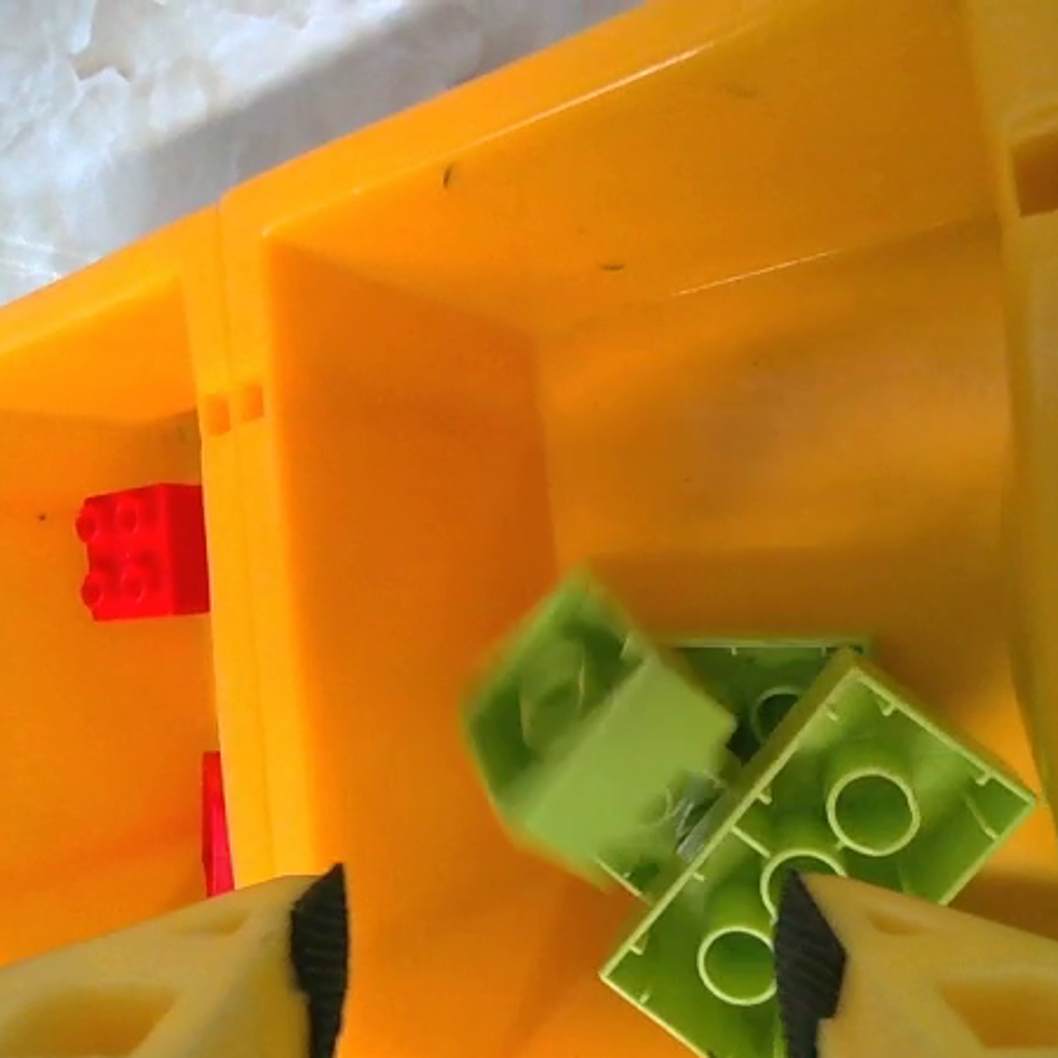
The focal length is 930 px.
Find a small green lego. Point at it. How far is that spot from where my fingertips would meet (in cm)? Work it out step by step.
Where the fingertips would meet: pixel (560, 921), depth ≈ 9.3 cm
Small green lego: pixel (864, 791), depth ≈ 14.0 cm
Forward = object depth − fingertip depth = 14.0 − 9.3 = 4.7 cm
Right of the fingertips ≈ 4.7 cm
Down from the fingertips ≈ -0.2 cm
Total distance = √(forward² + right² + down²) = √(4.7² + 4.7² + (-0.2)²) = 6.6 cm
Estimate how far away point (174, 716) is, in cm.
25.6
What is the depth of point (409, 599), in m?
0.162
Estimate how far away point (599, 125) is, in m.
0.118
